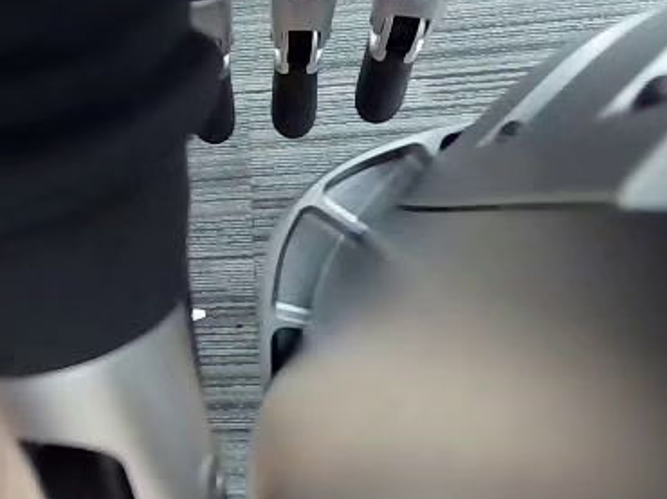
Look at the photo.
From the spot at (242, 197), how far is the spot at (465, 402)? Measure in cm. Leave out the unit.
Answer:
48.7
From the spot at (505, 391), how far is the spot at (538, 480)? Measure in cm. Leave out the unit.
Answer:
1.5
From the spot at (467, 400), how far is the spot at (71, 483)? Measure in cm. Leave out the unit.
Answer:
7.4
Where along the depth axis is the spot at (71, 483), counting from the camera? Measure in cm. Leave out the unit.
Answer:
6.1
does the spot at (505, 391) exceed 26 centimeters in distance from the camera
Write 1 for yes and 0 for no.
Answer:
0
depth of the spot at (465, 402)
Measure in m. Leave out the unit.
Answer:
0.109
